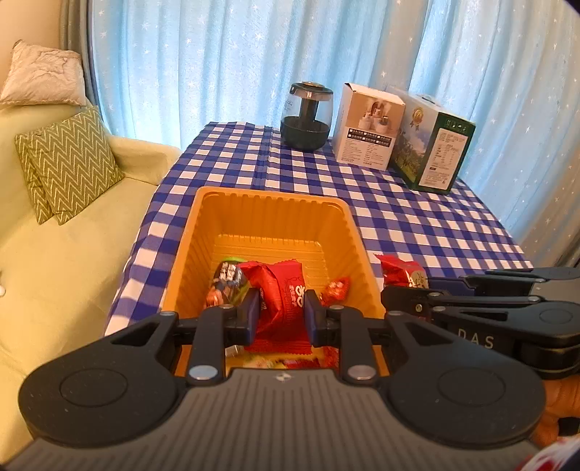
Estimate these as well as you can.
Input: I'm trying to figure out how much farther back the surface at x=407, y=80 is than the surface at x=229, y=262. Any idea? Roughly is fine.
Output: 355mm
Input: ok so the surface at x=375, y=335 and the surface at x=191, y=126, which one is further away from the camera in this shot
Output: the surface at x=191, y=126
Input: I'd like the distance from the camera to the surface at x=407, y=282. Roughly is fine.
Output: 179mm
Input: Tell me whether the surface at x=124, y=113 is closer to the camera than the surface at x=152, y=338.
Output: no
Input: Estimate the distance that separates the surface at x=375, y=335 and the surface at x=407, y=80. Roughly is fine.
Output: 855mm
